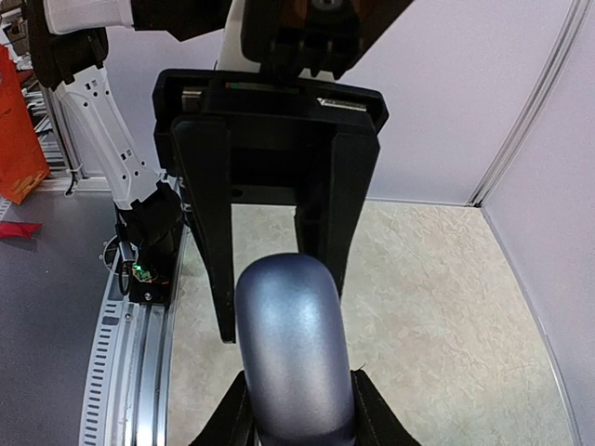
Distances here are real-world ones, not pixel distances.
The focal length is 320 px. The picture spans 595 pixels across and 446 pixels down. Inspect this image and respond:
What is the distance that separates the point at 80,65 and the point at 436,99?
2.012 feet

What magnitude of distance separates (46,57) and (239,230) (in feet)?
1.419

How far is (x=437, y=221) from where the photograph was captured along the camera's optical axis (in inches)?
27.02

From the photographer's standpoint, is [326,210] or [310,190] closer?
[326,210]

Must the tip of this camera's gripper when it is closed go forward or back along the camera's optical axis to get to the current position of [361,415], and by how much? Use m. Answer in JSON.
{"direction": "back", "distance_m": 0.023}

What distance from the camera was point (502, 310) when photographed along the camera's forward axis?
0.538m

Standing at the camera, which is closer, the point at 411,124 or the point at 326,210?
the point at 326,210

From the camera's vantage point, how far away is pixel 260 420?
0.067 meters

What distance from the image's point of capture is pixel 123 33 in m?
0.411

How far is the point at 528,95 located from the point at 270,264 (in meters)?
0.784

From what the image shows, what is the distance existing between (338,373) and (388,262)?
0.539m

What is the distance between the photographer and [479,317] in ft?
1.714

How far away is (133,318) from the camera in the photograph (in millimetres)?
431

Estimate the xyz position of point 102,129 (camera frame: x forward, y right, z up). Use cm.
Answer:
(33.5, -24.6, 11.6)

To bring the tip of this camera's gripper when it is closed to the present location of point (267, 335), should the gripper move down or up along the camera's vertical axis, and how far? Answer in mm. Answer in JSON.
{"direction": "up", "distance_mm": 26}

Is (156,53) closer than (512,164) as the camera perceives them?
Yes

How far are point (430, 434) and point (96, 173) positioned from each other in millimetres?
821

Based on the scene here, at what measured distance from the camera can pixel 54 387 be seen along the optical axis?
0.326m

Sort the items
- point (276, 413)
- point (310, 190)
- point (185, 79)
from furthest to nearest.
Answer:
1. point (310, 190)
2. point (185, 79)
3. point (276, 413)

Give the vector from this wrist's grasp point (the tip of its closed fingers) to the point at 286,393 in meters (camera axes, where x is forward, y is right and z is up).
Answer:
(-0.027, -0.004, 0.013)

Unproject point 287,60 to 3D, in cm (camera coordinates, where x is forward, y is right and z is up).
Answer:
(8.2, -0.3, 4.6)

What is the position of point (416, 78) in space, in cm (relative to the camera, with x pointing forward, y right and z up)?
(53.0, 22.3, 27.1)

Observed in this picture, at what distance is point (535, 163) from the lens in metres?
0.586

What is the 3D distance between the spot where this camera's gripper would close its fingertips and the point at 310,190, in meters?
0.082

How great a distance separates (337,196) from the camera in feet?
0.368

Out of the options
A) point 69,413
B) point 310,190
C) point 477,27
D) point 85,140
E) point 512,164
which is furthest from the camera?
point 512,164

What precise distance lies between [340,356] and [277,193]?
9.9 cm
